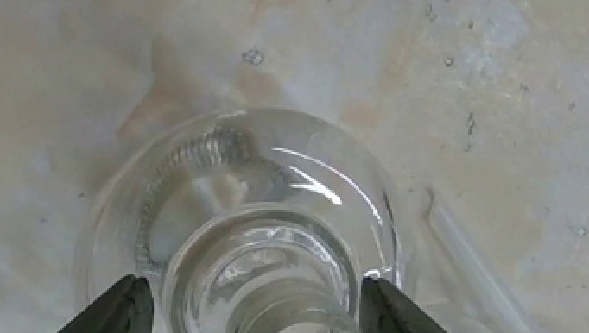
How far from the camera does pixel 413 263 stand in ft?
0.747

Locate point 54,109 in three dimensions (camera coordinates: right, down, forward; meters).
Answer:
(-0.063, -0.015, 0.193)

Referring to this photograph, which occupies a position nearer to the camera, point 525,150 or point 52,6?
point 52,6

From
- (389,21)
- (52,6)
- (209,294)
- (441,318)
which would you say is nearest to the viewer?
(209,294)

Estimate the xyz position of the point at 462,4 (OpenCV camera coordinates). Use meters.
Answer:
(0.047, -0.046, 0.217)

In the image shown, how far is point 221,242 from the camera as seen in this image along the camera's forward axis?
0.500 ft

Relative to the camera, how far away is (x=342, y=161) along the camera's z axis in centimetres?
20.8

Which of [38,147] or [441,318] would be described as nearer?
[38,147]

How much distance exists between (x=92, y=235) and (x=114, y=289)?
7.1 centimetres

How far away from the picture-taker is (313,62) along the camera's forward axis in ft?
0.685

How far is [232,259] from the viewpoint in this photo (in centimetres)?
15.0

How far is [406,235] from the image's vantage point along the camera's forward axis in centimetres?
22.5

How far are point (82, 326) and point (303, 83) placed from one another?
0.373 feet

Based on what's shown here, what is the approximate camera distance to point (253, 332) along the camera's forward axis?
14.0cm

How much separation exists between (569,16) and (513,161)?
0.045 metres

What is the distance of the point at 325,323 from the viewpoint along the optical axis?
0.465ft

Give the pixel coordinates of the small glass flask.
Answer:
(270, 194)

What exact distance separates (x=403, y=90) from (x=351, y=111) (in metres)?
0.016
